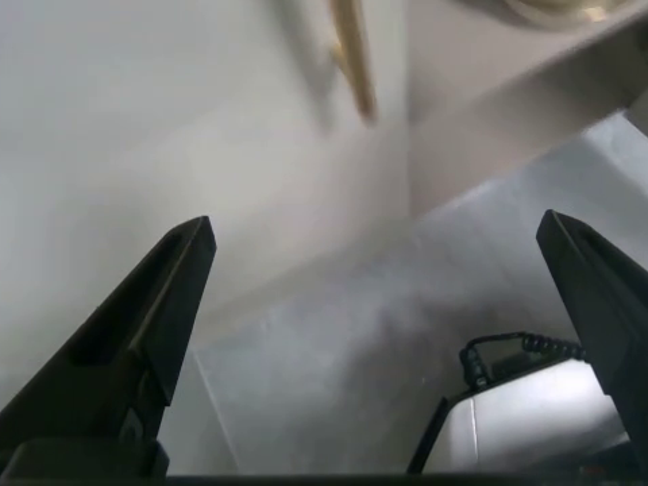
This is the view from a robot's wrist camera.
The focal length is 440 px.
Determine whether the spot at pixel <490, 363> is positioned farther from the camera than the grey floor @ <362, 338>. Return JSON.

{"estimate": false}

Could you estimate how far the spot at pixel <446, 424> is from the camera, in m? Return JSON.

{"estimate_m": 0.492}

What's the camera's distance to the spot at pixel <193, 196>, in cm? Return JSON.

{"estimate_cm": 30.4}

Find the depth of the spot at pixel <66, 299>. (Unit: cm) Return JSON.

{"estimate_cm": 34.2}

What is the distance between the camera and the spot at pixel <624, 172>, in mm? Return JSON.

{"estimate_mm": 764}

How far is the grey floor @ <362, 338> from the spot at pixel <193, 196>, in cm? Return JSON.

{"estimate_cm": 53.9}

